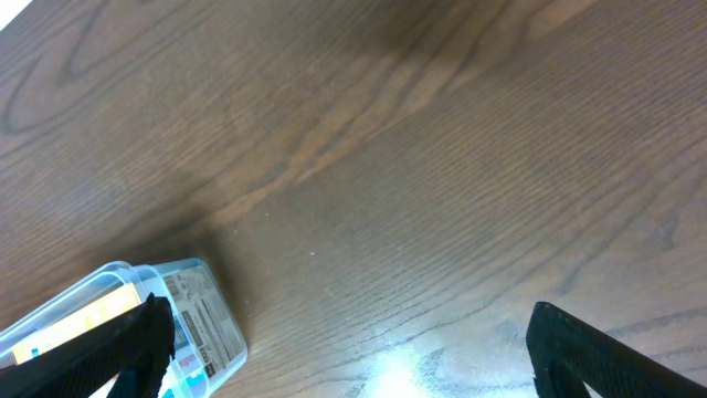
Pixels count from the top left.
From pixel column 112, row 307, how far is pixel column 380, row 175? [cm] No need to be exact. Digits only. 23
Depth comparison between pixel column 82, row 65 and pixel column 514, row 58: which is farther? pixel column 82, row 65
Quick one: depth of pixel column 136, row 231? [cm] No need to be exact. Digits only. 37
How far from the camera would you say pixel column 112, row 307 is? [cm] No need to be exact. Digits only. 27
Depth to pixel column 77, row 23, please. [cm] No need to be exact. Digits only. 38
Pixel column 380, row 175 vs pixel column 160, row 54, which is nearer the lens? pixel column 380, row 175
